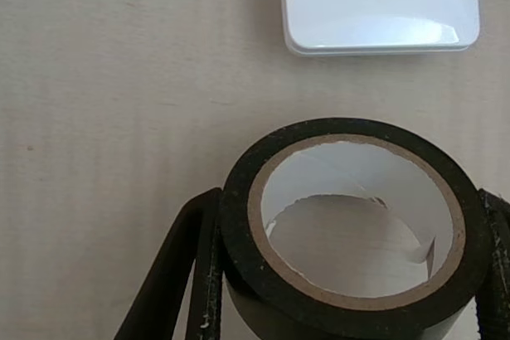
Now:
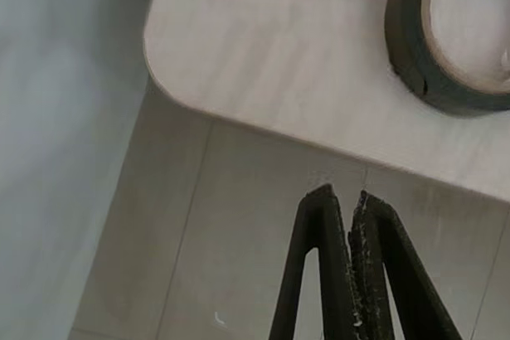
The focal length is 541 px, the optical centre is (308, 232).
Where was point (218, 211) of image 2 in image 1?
hidden
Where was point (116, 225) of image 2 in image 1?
out of view
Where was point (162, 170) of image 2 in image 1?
hidden
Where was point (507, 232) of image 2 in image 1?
hidden
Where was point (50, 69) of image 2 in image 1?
out of view
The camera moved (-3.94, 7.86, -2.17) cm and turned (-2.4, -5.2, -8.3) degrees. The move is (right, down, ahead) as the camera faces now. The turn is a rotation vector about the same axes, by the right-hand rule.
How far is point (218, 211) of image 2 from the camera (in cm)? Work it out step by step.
Same point in image 1: hidden, so can't triangulate
Depth ~ 73.0 cm
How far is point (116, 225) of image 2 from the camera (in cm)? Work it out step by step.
Same point in image 1: out of view, so can't triangulate
Depth ~ 72.1 cm
